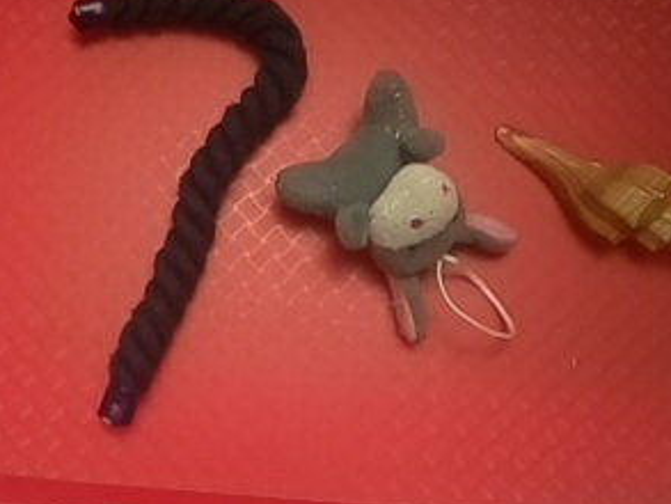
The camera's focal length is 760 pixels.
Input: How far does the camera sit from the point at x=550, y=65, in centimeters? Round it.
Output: 32 cm
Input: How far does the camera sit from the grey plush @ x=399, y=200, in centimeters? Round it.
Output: 26 cm
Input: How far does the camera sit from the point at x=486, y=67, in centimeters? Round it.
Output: 32 cm
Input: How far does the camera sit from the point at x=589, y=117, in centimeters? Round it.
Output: 32 cm
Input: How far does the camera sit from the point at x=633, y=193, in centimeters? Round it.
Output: 29 cm
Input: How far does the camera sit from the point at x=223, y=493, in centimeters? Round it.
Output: 27 cm
